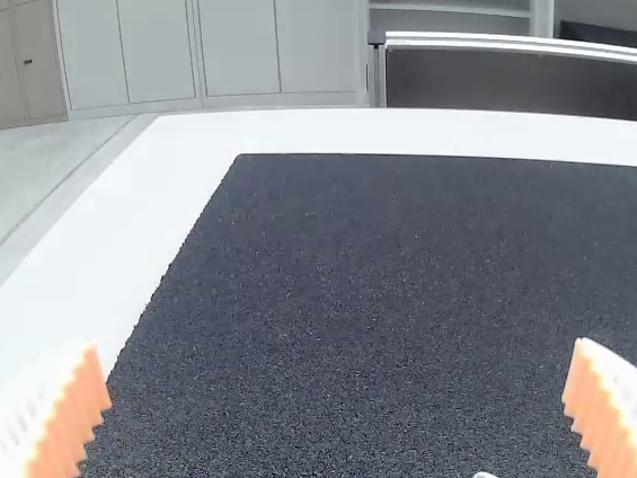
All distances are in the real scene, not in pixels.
Distance from the point at (14, 180) to the point at (136, 6)? Use a full sentence.
Answer: distance from the point at (136, 6) to the point at (14, 180) is roughly 125 cm
Camera-to-point at (14, 180) range? Use a full sentence.
Answer: The point at (14, 180) appears at a camera distance of 300 cm.
How far is the point at (9, 351) from where the picture was taken? Use a full sentence.
Answer: Measured from the camera, the point at (9, 351) is 50 cm away.
For this image, determine the depth of the point at (616, 74). Use a full sentence.
Answer: Relative to the camera, the point at (616, 74) sits at a depth of 128 cm.
